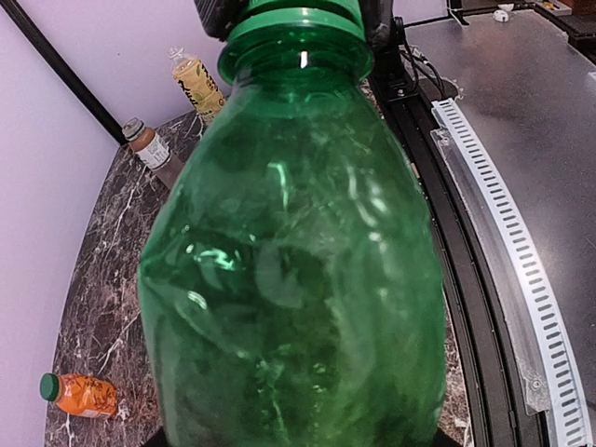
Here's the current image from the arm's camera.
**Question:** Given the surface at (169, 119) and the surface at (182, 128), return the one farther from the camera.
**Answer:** The surface at (169, 119)

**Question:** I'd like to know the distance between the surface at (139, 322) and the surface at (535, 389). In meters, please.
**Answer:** 0.542 metres

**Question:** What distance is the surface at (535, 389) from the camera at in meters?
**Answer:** 0.224 metres

